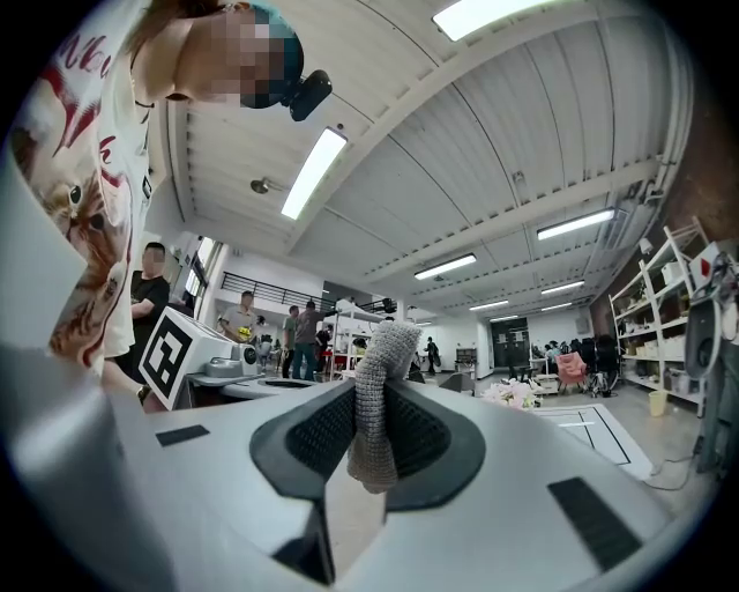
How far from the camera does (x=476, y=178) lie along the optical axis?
5.383ft

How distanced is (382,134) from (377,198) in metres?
0.94

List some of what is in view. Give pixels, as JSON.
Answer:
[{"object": "grey knitted cloth", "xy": [375, 402]}]

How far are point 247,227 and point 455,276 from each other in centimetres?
467.6

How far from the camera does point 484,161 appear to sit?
55.67 inches

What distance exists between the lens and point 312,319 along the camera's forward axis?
10.597 feet

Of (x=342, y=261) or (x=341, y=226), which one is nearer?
(x=341, y=226)

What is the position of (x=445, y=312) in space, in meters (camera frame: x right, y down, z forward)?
(2.230, 0.561, 5.125)

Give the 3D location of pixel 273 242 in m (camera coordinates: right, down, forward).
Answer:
(-1.918, -1.008, 3.019)

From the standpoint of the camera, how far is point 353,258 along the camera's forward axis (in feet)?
11.90

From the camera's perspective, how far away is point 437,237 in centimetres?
279.3

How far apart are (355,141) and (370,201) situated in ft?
2.74

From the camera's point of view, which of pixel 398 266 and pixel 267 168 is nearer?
pixel 267 168

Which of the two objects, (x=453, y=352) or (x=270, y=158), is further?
(x=453, y=352)

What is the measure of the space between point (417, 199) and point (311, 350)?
3109 mm

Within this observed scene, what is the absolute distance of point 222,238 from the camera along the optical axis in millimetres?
2484

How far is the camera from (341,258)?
3.65 metres

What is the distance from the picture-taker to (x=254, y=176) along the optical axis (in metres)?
1.69
